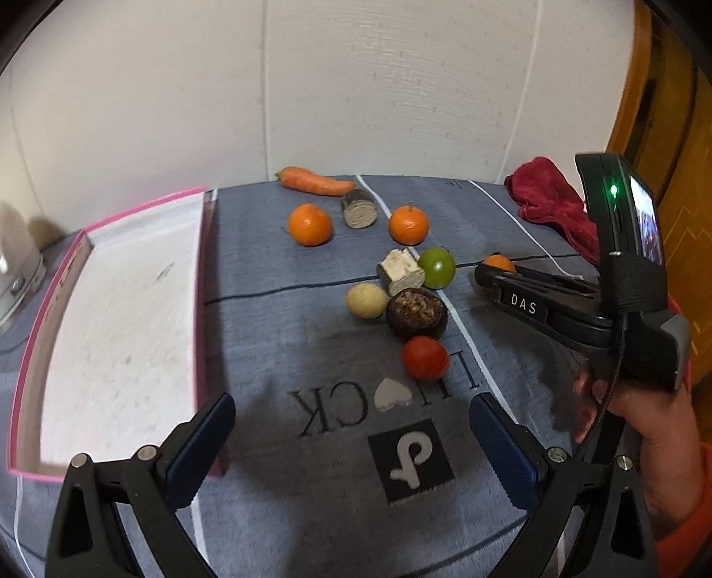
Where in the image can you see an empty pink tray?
(200, 285)

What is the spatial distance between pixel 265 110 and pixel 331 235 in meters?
0.191

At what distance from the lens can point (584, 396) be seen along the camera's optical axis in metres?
0.120

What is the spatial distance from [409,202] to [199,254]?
0.817 ft

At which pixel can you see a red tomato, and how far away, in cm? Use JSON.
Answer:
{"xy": [425, 358], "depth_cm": 16.0}

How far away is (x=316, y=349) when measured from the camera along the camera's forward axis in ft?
0.594

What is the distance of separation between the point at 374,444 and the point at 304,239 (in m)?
0.177

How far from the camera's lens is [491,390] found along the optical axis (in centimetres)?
16.8

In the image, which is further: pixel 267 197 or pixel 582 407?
pixel 267 197

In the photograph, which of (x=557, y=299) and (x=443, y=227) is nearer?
(x=557, y=299)

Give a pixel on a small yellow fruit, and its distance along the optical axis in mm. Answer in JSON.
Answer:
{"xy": [366, 301], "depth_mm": 191}

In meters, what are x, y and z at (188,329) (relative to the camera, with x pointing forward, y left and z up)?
(0.179, 0.123, -0.028)

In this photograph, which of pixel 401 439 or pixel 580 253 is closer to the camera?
pixel 401 439

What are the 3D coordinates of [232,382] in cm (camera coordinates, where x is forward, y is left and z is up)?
(15.6, 7.7, -5.7)

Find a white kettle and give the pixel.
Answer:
(8, 257)

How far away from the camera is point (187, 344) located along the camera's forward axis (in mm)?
170

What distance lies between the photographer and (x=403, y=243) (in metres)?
0.267

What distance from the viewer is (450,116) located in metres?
0.344

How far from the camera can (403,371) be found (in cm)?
17.6

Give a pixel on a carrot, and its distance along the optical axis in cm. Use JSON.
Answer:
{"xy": [312, 182], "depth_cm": 32.1}

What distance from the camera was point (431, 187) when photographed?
381 mm

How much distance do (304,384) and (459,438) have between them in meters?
0.102
